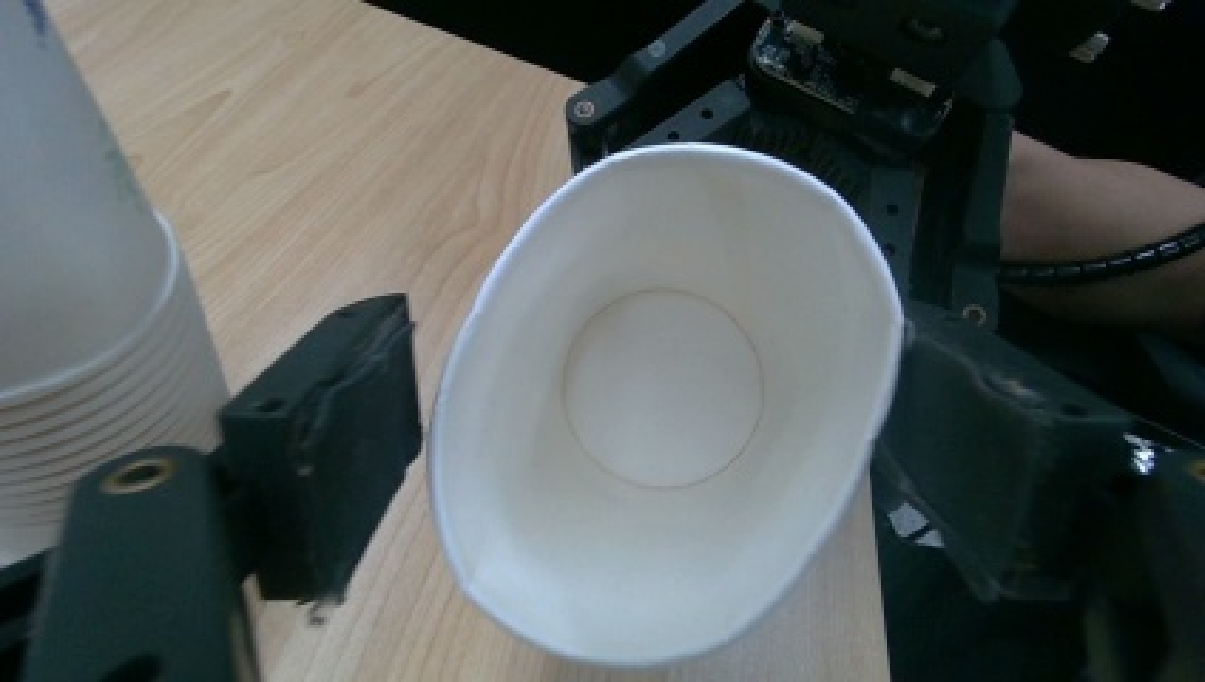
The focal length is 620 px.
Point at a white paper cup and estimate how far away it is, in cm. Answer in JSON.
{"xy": [666, 387], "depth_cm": 12.3}
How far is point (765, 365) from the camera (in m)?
0.116
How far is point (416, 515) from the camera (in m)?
0.223
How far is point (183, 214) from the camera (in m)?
0.280
